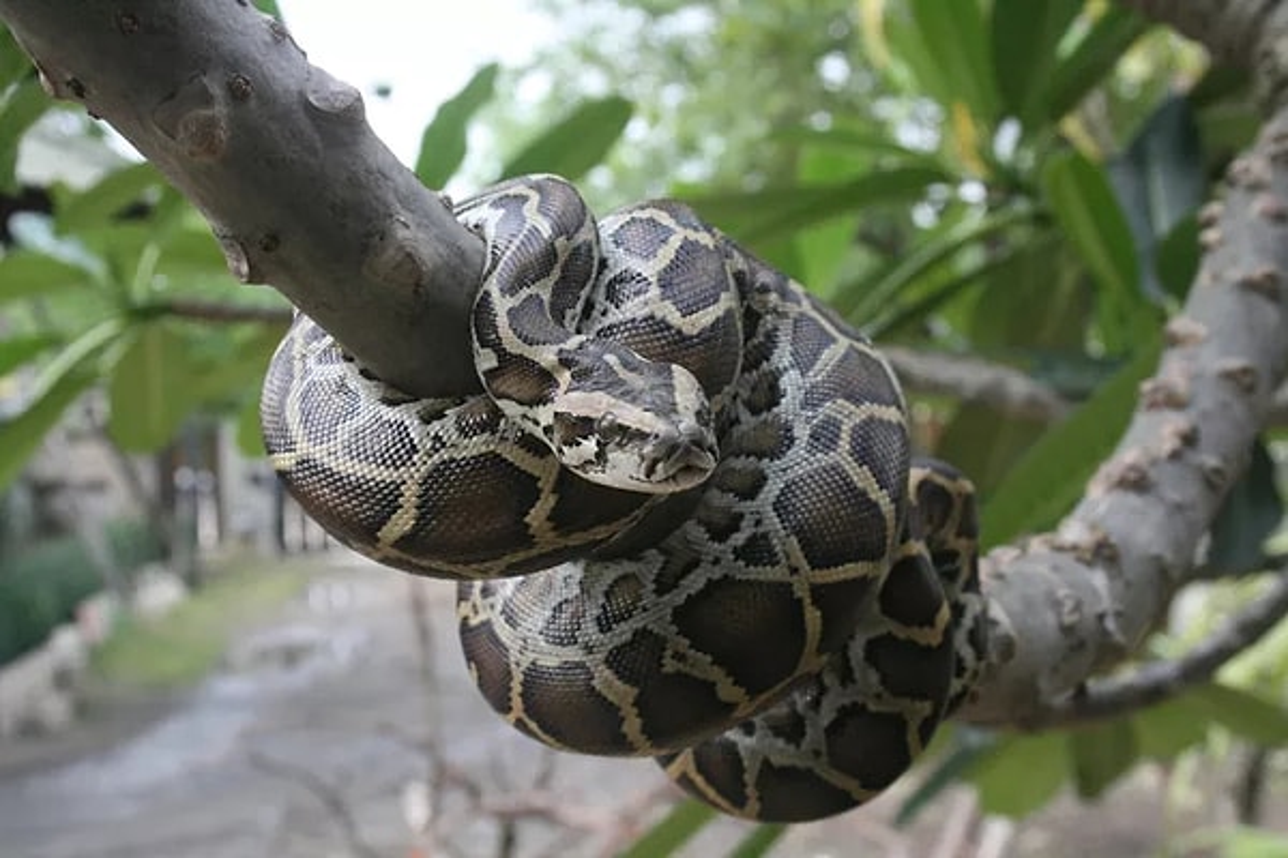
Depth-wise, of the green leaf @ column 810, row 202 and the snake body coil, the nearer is the snake body coil.
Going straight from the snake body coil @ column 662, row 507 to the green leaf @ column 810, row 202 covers 47.4cm.
